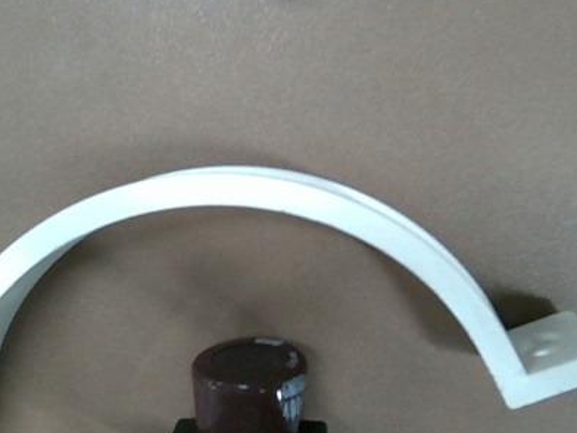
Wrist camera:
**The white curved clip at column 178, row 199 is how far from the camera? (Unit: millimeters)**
129 millimetres

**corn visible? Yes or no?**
no

